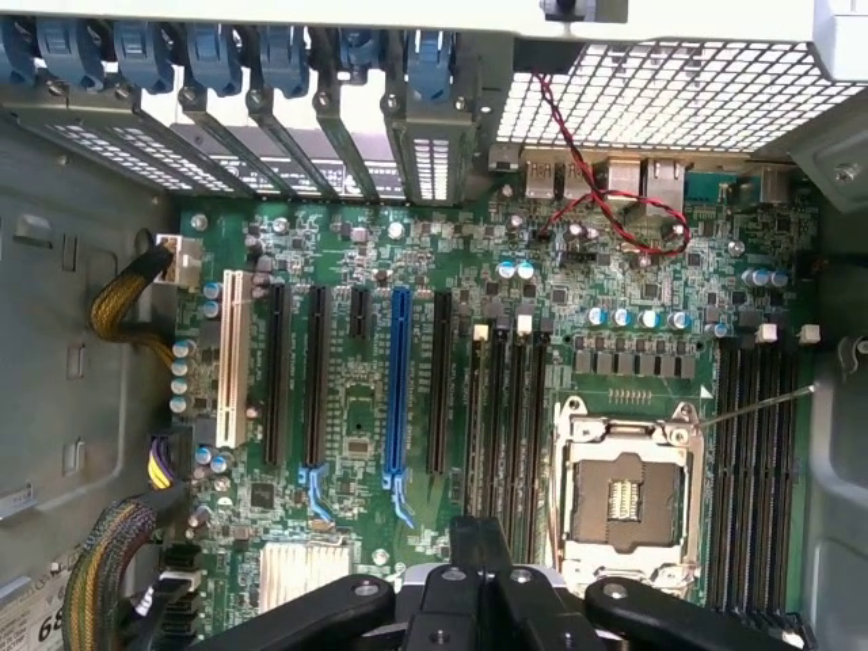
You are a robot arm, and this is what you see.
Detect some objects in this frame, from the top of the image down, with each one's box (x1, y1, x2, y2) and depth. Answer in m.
- blue plastic latch: [37, 18, 104, 91]; 0.145 m
- blue plastic latch: [114, 20, 175, 94]; 0.146 m
- blue plastic latch: [186, 23, 243, 98]; 0.144 m
- blue plastic latch: [259, 26, 309, 99]; 0.145 m
- blue plastic latch: [407, 30, 454, 103]; 0.143 m
- blue plastic latch: [339, 30, 382, 85]; 0.149 m
- green motherboard: [176, 172, 818, 636]; 0.267 m
- white PCI slot: [216, 270, 252, 448]; 0.256 m
- black RAM slot: [263, 283, 292, 465]; 0.262 m
- black RAM slot: [305, 286, 331, 468]; 0.261 m
- blue PCIe slot: [382, 288, 414, 528]; 0.258 m
- black RAM slot: [349, 288, 370, 339]; 0.261 m
- black RAM slot: [427, 292, 453, 475]; 0.259 m
- black PCIe slot: [483, 324, 509, 517]; 0.263 m
- black PCIe slot: [524, 332, 551, 564]; 0.262 m
- black PCIe slot: [502, 334, 526, 552]; 0.263 m
- black RAM slot: [464, 340, 487, 515]; 0.266 m
- black PCIe slot: [769, 353, 799, 610]; 0.261 m

